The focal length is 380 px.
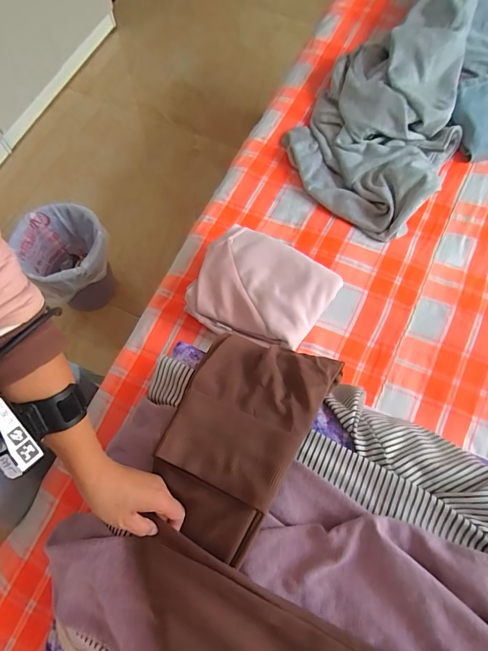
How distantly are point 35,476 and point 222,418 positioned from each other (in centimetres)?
43.3

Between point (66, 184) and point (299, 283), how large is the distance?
4.207ft

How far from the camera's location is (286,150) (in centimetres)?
95.2

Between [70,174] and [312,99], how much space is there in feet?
3.353

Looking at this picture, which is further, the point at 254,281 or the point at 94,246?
the point at 94,246

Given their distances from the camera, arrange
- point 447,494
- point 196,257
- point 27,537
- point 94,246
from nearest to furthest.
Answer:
point 447,494
point 27,537
point 196,257
point 94,246

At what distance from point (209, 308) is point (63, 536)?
41.7cm

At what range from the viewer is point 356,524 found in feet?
1.166

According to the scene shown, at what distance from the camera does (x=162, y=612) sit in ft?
1.145

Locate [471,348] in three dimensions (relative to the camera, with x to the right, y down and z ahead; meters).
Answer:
(0.412, 0.051, 0.699)

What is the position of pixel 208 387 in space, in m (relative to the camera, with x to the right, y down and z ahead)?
(-0.045, 0.081, 0.452)

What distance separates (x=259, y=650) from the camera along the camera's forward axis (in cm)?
32.1

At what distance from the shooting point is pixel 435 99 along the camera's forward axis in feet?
3.067

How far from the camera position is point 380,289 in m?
0.752

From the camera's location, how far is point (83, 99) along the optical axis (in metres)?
1.763

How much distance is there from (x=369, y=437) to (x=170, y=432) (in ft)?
0.761

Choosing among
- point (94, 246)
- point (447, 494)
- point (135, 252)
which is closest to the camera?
point (447, 494)

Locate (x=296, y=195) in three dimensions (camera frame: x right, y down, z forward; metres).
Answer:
(0.113, -0.275, 0.884)

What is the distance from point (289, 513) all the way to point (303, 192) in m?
0.701

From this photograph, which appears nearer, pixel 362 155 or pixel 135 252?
pixel 362 155

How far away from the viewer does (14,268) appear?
31.0 centimetres

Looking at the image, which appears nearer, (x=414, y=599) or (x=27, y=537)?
(x=414, y=599)

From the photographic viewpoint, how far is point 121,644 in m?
0.356
